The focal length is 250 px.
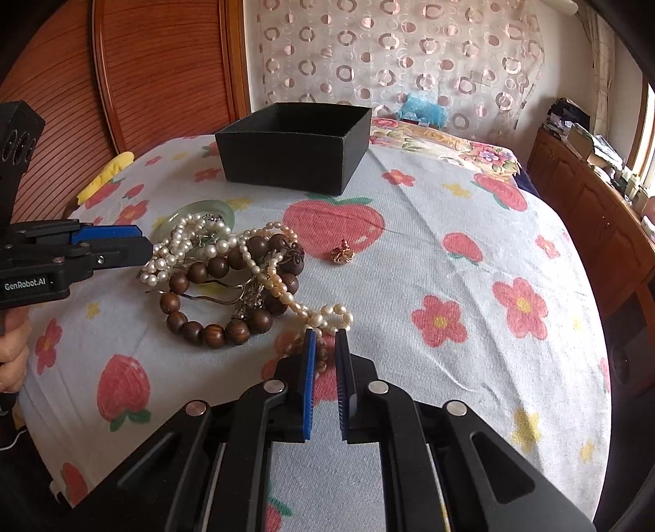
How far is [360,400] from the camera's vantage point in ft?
0.247

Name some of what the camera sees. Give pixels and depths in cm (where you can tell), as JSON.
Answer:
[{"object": "pale green bangle", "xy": [204, 208]}, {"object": "open black box", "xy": [295, 151], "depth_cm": 19.1}, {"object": "peach bead strand", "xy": [327, 315]}, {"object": "brown wooden bead bracelet", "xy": [212, 327]}, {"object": "wooden headboard", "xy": [163, 70]}]

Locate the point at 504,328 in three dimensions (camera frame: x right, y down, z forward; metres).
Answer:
(0.114, 0.034, 0.130)

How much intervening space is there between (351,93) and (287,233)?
6.745ft

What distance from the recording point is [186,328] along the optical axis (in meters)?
0.121

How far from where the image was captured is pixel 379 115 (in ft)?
5.593

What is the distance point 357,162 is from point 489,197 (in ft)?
0.501

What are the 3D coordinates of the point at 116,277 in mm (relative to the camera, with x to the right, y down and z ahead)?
(-177, 1, 158)

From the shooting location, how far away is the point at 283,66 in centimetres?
154.9

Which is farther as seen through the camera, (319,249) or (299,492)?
(319,249)

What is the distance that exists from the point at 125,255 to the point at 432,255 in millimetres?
207

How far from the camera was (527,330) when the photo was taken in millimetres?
128

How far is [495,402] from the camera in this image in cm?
10.2

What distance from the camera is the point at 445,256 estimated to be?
0.170 metres

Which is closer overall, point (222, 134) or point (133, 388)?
point (133, 388)

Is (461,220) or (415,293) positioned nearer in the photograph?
(415,293)

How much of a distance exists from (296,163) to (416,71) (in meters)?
1.958

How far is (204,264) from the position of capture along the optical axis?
0.141m
